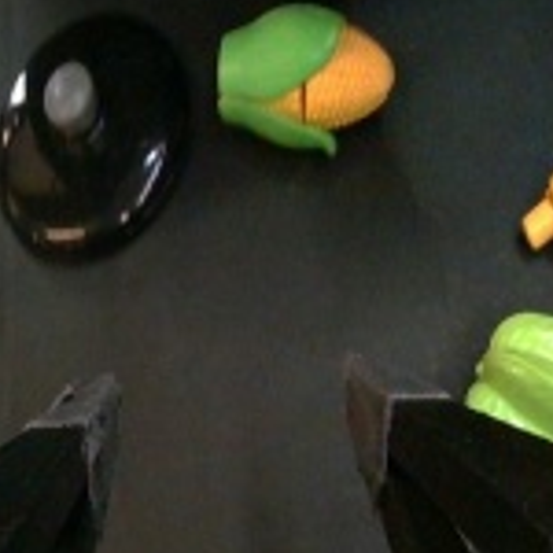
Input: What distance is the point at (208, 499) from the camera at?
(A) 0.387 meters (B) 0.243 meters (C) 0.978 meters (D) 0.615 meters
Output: B
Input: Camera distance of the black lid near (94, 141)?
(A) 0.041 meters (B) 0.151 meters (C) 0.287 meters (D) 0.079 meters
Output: C
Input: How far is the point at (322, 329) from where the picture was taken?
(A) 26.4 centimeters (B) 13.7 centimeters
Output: A
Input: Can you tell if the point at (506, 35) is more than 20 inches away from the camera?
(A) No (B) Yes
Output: A
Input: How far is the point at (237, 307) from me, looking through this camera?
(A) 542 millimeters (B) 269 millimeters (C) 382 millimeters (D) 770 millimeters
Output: B
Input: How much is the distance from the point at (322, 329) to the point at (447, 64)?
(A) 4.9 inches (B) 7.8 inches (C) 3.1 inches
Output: A
